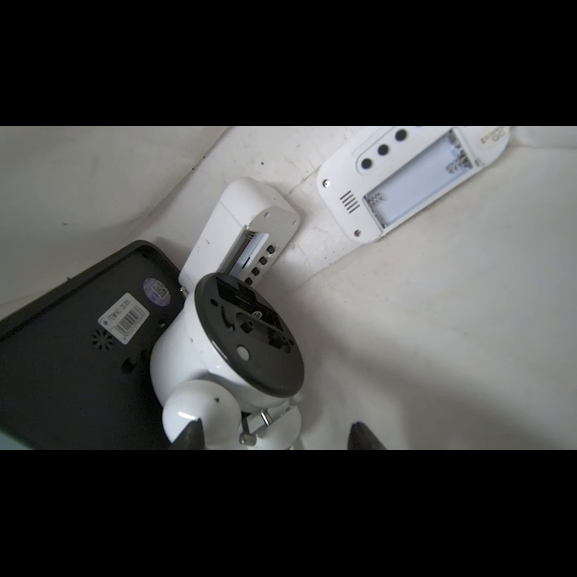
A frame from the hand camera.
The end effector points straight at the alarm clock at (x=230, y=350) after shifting 22 millimeters left and 7 millimeters up.
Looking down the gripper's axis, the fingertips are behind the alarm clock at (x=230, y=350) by 35 millimeters.
